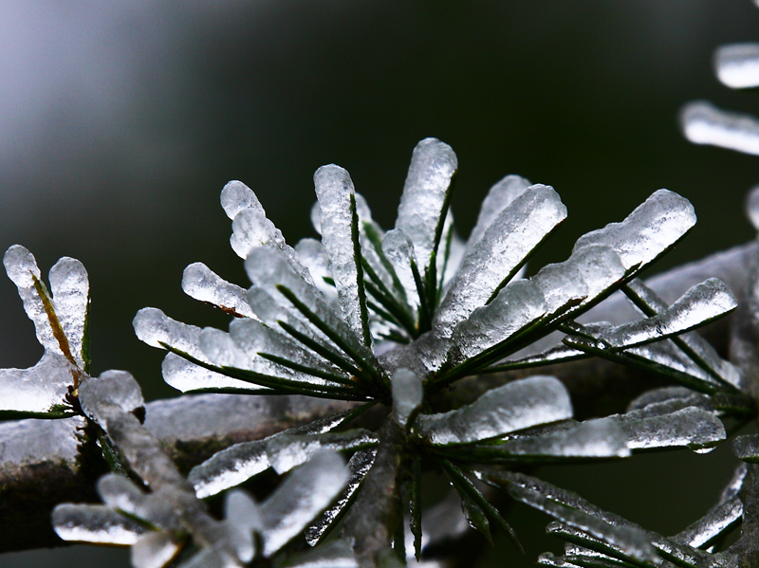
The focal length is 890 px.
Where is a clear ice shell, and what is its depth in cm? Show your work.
Location: (342, 244)
Opposite edges: (329, 166), (369, 346)
Span in pixels = √((369 − 329)² + (346 − 166)²) = 184 px
Actual span ≈ 2.4 cm
Distance = focal length × actual span / span in pixels = 890 × 2.4 / 184 = 11.6 cm
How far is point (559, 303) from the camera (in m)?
0.111
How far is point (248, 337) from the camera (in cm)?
10.6
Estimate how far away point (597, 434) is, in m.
0.098
